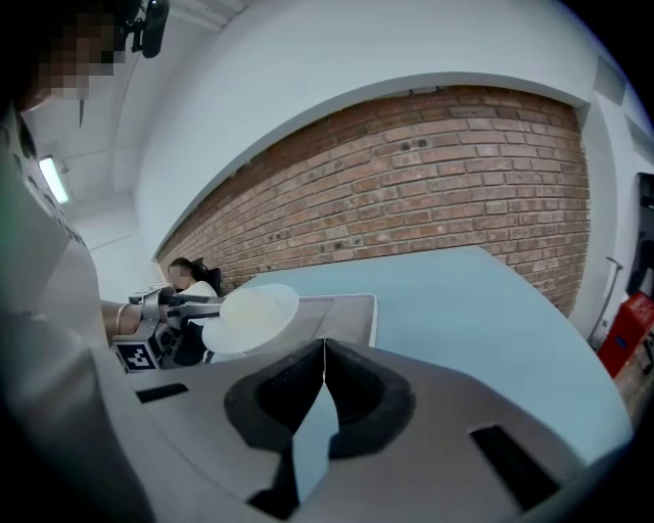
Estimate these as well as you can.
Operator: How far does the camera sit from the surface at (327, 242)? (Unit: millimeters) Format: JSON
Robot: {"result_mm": 768}
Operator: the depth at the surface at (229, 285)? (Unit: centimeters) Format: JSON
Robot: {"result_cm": 126.7}
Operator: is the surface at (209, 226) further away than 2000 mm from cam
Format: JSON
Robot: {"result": false}
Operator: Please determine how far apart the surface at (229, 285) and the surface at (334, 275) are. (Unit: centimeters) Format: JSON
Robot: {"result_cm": 112.5}
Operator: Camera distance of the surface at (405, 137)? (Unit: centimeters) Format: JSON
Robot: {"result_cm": 47.9}
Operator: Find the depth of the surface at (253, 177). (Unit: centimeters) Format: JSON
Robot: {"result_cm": 78.7}
